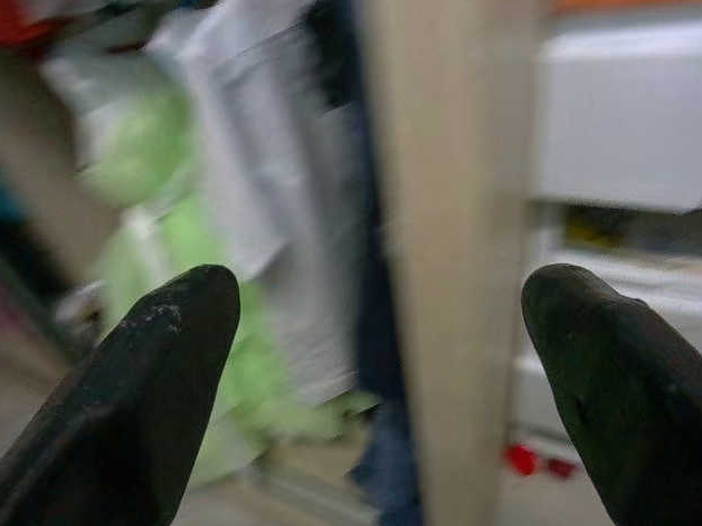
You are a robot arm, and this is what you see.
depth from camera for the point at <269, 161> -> That's 44.8 centimetres.
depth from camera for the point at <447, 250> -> That's 25.6 centimetres.
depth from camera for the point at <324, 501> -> That's 81.4 centimetres.
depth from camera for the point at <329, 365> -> That's 59.4 centimetres.
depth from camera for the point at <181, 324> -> That's 6.9 centimetres.
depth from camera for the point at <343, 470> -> That's 82.3 centimetres.
